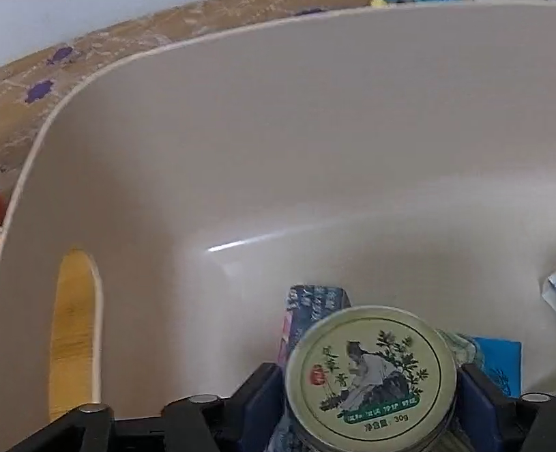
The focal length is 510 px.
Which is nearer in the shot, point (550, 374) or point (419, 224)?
point (550, 374)

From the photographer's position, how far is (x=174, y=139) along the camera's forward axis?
22.1 cm

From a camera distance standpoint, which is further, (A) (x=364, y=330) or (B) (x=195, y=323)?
(B) (x=195, y=323)

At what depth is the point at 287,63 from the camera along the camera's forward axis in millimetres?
201

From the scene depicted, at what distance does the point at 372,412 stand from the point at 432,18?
154 millimetres

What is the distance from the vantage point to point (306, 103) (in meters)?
0.217

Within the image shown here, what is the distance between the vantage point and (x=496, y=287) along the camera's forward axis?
0.234 m

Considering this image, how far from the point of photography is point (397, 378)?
131 mm

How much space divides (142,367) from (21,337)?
0.080 m

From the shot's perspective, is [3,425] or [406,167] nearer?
[3,425]

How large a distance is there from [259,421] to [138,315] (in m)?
0.119

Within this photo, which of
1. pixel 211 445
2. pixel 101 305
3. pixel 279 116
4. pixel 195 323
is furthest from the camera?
pixel 195 323

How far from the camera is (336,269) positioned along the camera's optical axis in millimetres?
253

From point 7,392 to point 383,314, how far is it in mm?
111

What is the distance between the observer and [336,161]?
244mm

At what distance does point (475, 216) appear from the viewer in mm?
258

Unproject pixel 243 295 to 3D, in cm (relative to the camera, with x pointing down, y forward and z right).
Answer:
(3.4, 25.5, -1.8)

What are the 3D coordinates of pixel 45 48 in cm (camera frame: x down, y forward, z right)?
(-18.3, 46.9, -24.9)

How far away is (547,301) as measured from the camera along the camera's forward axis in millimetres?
223

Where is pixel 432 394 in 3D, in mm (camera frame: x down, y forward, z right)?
(45, 125, 40)

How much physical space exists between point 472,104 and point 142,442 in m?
0.203

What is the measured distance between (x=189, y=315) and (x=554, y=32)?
22.1 centimetres

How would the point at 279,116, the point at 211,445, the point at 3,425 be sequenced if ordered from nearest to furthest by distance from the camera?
the point at 211,445
the point at 3,425
the point at 279,116
